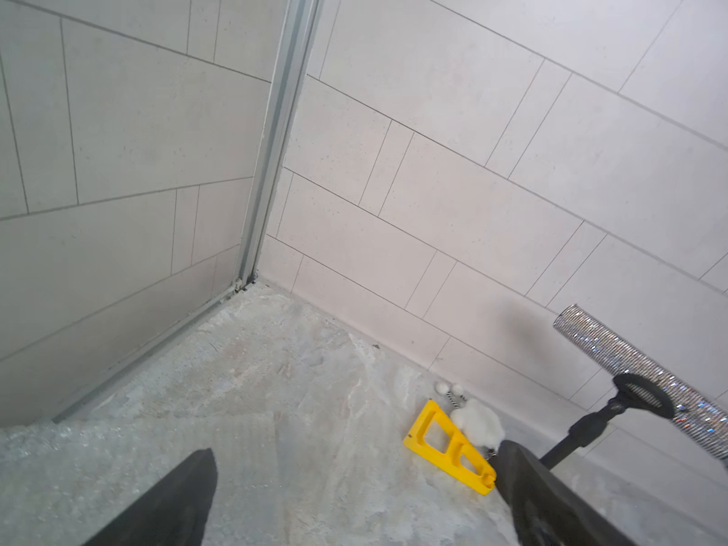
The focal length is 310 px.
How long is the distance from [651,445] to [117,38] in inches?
35.50

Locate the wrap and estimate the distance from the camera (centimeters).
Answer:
(79, 453), 25.2 centimeters

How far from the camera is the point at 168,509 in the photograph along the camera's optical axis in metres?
0.07

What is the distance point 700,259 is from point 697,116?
190mm

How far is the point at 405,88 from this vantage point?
448 mm

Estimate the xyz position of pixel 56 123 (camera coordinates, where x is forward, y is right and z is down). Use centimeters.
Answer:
(22.1, -22.0, -10.1)

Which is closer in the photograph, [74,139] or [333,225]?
[74,139]

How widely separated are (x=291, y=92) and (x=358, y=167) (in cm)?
13.9

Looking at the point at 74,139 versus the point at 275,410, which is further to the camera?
the point at 275,410

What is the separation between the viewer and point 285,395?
376 millimetres

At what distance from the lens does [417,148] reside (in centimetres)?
47.2

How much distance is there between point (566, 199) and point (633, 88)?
0.14m

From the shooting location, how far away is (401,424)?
0.42 meters

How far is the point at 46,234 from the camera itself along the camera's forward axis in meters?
0.24

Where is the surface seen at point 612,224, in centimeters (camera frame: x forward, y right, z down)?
(44.7, 36.6, -6.7)

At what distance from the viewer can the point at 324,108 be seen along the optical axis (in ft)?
1.60

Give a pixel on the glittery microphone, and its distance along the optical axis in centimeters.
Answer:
[659, 378], 34.8 centimeters

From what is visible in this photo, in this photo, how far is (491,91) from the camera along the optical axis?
1.385ft

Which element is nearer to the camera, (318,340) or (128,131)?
(128,131)
